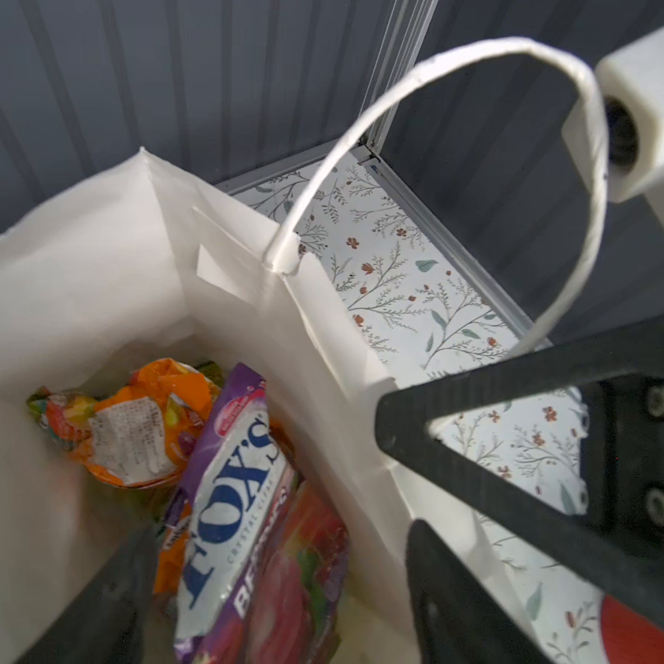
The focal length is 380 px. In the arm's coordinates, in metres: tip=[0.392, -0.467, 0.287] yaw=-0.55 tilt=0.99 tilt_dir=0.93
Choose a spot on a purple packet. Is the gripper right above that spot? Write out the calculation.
Purple packet: at (237, 483)
Spot straight below the gripper: (257, 552)
Gap right in the picture ≈ -0.009 m
Gap up in the picture ≈ 0.025 m
Picture right, in the arm's axes = (cos(yaw), sin(yaw)) = (cos(-0.55), sin(-0.55)) = (0.853, -0.523)
Picture up, in the arm's axes = (-sin(yaw), cos(yaw)) = (0.523, 0.853)
Move = gap right · picture right + gap up · picture up = -0.009 · (0.853, -0.523) + 0.025 · (0.523, 0.853) = (0.005, 0.026) m
Goal = tip + move = (0.392, -0.467) + (0.005, 0.026) = (0.397, -0.441) m
Distance to move = √(0.005² + 0.026²) = 0.026 m
Lined up (within 0.02 m)? 0.026 ≥ 0.02, so no
